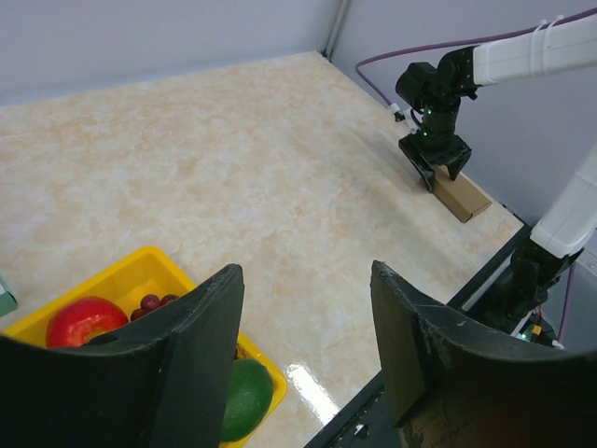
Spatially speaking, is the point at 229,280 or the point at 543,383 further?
the point at 229,280

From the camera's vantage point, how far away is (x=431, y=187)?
0.74 metres

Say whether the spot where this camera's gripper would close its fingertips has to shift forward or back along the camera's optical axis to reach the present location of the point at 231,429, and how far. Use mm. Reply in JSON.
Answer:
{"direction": "forward", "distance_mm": 171}

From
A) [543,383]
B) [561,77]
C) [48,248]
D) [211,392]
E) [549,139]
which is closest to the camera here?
[543,383]

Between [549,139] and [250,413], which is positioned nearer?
[250,413]

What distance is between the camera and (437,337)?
0.07 m

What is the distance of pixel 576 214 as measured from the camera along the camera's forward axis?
0.47 m

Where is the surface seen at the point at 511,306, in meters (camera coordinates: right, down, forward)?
(0.335, 0.132, 0.581)

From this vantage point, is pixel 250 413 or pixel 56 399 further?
pixel 250 413

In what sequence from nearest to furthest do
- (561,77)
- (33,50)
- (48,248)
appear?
(48,248) < (33,50) < (561,77)

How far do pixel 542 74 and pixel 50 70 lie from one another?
774 mm

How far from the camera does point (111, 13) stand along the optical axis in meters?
0.63

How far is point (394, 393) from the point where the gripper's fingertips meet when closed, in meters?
0.06

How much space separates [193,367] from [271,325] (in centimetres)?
42.8

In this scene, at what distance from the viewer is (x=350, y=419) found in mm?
450

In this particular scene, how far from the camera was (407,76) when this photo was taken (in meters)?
0.64

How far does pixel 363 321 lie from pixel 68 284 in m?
0.40

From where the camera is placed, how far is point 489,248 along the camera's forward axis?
0.71 m

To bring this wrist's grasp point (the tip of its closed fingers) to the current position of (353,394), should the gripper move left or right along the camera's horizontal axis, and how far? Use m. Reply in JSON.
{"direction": "right", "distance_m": 0.064}

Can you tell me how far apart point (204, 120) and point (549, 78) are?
0.68m

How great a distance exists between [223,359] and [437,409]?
0.07m

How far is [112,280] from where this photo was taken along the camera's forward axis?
1.399 ft

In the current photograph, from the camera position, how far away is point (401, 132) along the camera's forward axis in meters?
0.88

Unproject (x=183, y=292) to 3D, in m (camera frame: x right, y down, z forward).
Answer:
(-0.147, 0.083, 0.445)

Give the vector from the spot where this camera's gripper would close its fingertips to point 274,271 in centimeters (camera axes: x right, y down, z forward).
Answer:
(-4.4, 5.1, 40.3)

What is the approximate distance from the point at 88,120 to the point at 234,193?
29.3 centimetres

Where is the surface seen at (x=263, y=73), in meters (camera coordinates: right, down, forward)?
(-0.096, -0.366, 0.879)
